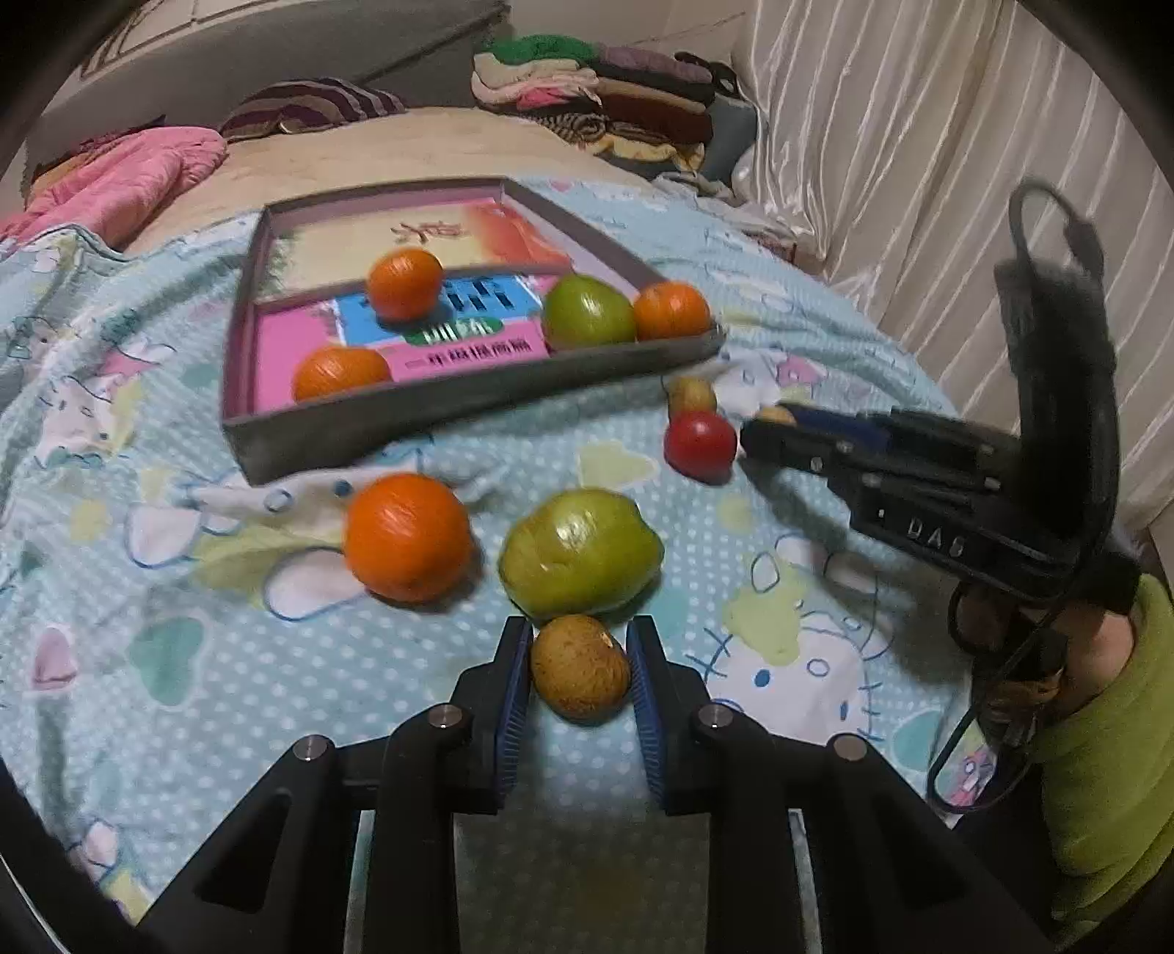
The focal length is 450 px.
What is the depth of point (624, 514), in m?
0.132
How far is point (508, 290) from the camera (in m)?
0.243
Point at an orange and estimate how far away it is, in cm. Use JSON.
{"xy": [409, 538], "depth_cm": 11.5}
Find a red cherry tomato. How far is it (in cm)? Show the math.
Pixel: (698, 439)
Opposite edges: (665, 431), (734, 456)
Apparent size = sqrt((734 - 665)**2 + (456 - 431)**2) = 73 px
Physical size ~ 3.0 cm
Distance from the camera = focal length * physical size / apparent size = 450 * 3.0 / 73 = 18.5 cm
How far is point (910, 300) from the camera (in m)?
1.050
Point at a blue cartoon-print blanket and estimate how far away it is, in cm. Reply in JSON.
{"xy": [226, 657], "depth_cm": 9.1}
